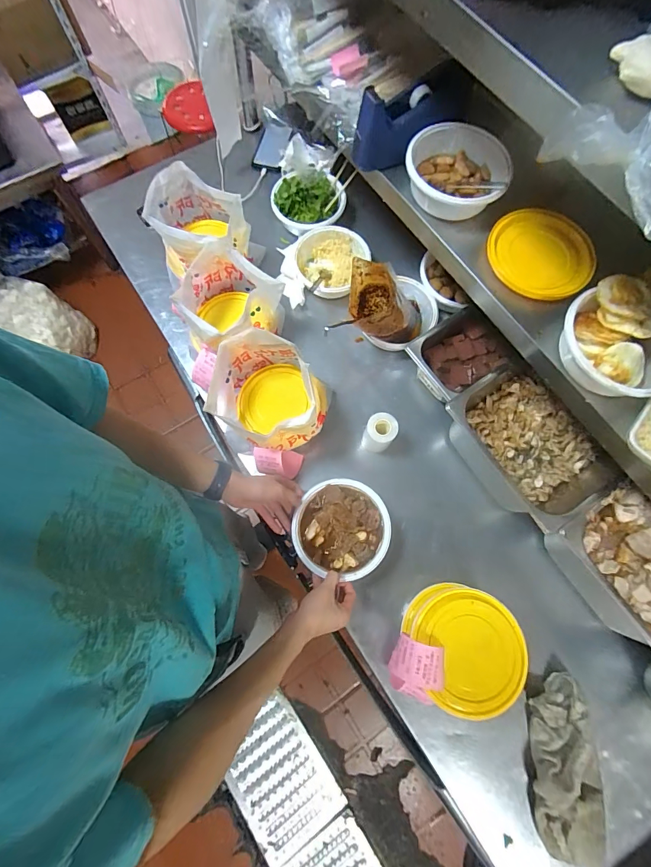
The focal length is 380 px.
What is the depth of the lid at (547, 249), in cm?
61.6
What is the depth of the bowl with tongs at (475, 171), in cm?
64.1
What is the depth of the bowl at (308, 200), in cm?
91.6
